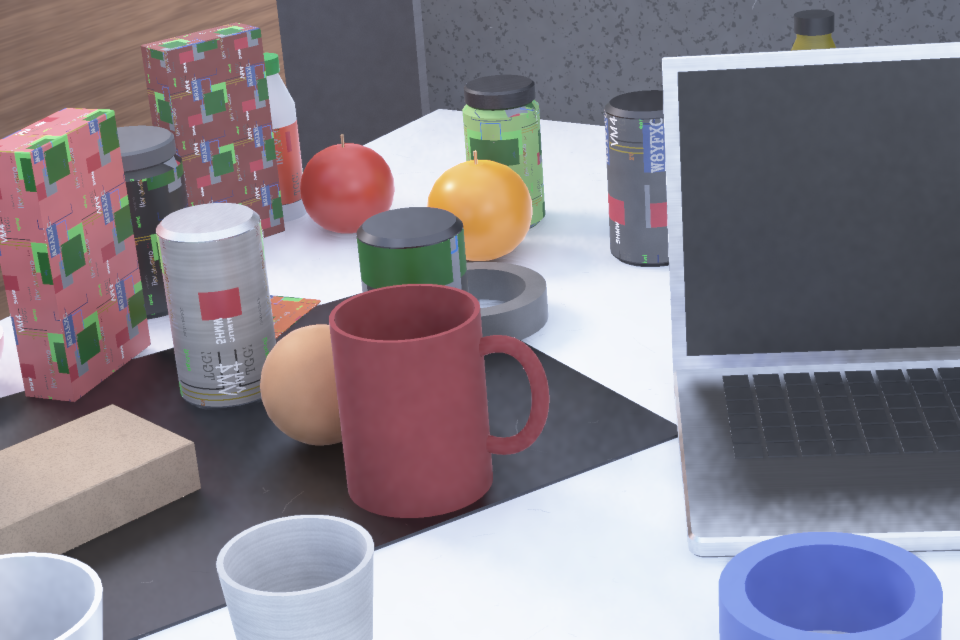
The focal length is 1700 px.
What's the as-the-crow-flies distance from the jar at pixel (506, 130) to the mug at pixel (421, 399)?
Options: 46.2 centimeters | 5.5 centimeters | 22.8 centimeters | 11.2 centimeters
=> 46.2 centimeters
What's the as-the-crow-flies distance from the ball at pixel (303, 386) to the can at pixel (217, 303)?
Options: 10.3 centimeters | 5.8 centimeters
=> 10.3 centimeters
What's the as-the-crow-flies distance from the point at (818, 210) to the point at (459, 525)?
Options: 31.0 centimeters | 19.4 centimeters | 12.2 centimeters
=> 31.0 centimeters
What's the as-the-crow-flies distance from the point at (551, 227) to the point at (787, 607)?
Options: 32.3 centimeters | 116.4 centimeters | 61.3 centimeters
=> 61.3 centimeters
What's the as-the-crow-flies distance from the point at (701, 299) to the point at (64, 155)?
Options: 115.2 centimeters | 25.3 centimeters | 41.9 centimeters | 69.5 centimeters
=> 41.9 centimeters
